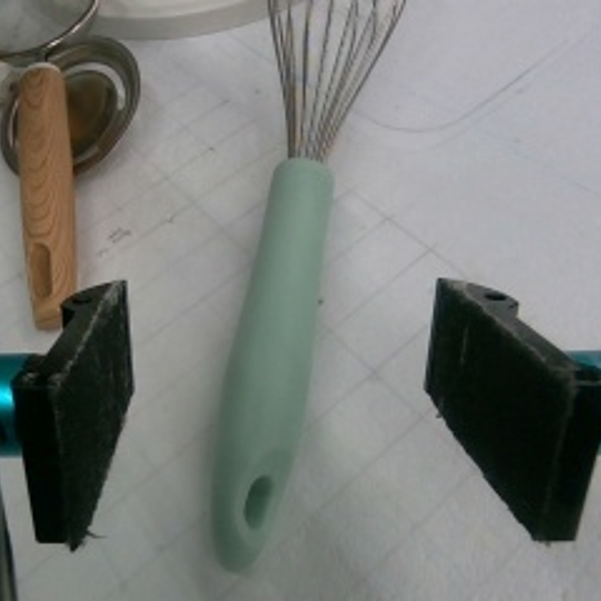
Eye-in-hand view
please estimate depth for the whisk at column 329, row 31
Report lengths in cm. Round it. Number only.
26
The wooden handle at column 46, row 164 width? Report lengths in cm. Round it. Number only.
2
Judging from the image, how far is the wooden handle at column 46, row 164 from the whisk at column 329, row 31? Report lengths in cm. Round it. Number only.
15
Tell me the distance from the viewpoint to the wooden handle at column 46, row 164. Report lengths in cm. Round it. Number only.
21
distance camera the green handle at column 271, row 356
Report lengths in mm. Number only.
153
